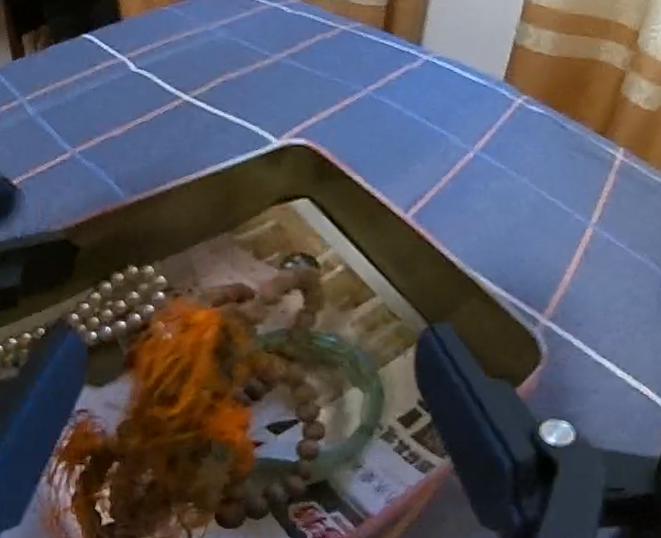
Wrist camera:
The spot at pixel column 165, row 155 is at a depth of 28.1cm.
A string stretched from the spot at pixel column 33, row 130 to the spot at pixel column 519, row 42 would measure 61.9cm.
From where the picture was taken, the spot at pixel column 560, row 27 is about 57.8cm away.
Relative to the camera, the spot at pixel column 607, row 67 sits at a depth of 60.5cm.
